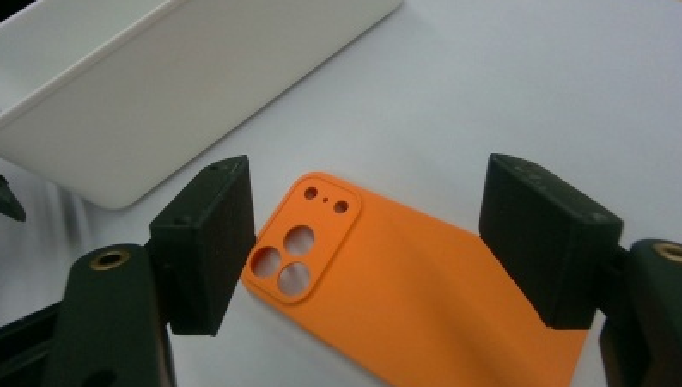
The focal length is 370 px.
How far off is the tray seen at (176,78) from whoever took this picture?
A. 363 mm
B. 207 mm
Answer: B
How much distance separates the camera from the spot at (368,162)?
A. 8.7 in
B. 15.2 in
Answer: A
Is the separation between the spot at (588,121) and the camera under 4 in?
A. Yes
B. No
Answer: B
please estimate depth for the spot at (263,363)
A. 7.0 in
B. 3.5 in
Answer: A
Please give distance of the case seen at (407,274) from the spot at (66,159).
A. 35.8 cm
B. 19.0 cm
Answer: B
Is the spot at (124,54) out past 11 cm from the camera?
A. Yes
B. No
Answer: A
